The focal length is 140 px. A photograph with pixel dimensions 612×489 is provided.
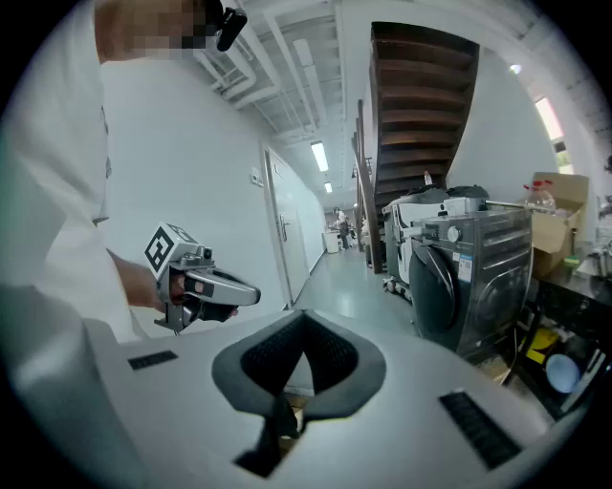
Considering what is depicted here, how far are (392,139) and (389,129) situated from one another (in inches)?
5.20

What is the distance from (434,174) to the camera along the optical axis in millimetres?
1701

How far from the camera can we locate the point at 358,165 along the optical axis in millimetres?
2183

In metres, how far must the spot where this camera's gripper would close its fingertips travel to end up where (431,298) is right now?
0.876

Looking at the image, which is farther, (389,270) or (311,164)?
(311,164)

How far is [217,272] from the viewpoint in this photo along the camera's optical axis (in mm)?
209

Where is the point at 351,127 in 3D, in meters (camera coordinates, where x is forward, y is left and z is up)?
(1.989, -0.739, 1.909)

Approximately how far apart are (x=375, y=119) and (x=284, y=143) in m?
1.499

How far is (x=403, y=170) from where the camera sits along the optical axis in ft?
5.878

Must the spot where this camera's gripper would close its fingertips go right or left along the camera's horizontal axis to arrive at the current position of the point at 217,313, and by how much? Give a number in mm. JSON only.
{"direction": "left", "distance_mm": 142}

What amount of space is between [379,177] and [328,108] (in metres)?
1.243

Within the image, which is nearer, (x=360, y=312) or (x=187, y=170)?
(x=187, y=170)

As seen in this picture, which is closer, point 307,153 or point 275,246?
point 275,246

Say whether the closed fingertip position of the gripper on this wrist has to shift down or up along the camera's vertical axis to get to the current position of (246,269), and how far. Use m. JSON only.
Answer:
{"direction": "down", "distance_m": 0.173}

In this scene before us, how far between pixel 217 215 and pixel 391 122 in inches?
76.18

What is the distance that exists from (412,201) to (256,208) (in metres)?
1.446

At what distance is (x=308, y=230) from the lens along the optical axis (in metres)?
3.215

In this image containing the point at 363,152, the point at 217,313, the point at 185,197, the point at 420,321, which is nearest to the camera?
the point at 217,313

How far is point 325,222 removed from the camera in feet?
14.814

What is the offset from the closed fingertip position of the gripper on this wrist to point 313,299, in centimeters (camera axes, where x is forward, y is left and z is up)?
(174.5, -8.7, -72.7)

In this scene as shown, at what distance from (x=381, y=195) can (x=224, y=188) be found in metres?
2.284

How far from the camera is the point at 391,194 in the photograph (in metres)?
2.185

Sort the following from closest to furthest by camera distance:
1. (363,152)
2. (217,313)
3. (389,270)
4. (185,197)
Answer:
1. (217,313)
2. (185,197)
3. (389,270)
4. (363,152)

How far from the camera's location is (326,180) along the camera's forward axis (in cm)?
426.7

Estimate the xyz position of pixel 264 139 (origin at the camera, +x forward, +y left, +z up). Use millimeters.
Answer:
(1614, 557, 1325)

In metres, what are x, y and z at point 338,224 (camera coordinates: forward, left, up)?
(4.429, -0.994, 0.515)

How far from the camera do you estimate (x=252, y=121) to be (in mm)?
1343
